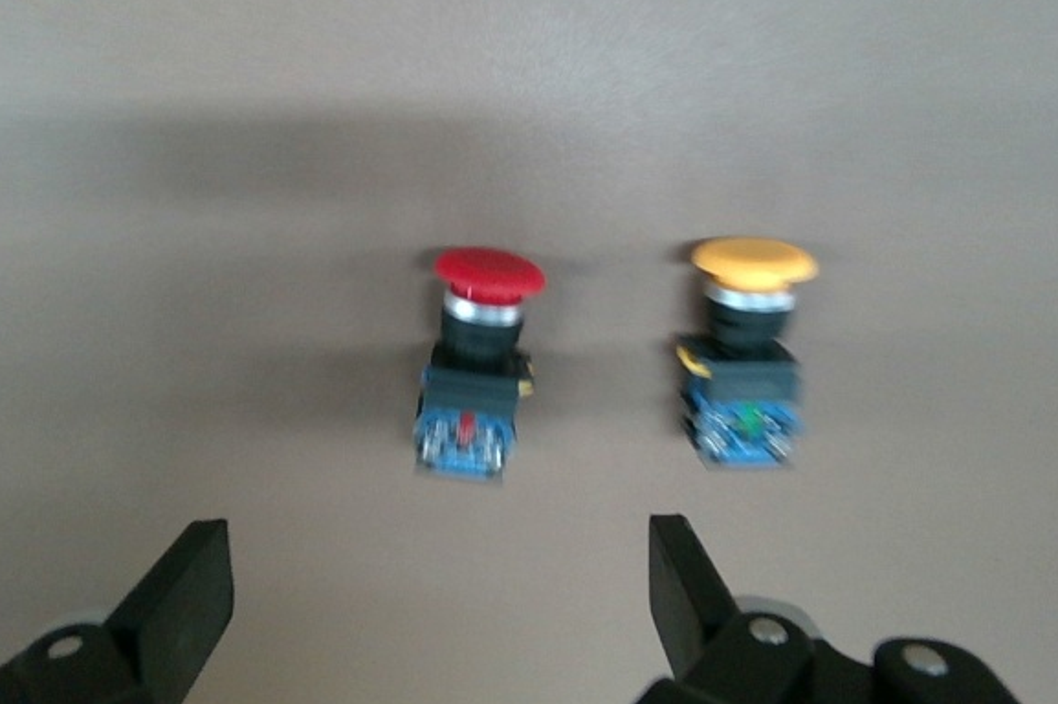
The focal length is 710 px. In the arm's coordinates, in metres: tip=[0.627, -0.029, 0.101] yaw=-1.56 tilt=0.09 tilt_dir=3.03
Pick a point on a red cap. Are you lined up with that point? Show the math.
Red cap: at (501, 277)
Where the gripper would land: (454, 400)
Error right in the picture ≈ 0.016 m
Error up in the picture ≈ 0.042 m
Picture right, in the arm's axes = (cos(yaw), sin(yaw)) = (cos(-1.56), sin(-1.56)) = (0.011, -1.000)
Picture up, in the arm's axes = (-sin(yaw), cos(yaw)) = (1.000, 0.011)
Move = error right × picture right + error up × picture up = 0.016 × (0.011, -1.000) + 0.042 × (1.000, 0.011) = (0.042, -0.016) m
Goal = tip + move = (0.627, -0.029) + (0.042, -0.016) = (0.669, -0.045) m
Distance to move = √(0.042² + (-0.016)²) = 0.045 m
Lined up (within 0.02 m)? 0.045 ≥ 0.02, so no
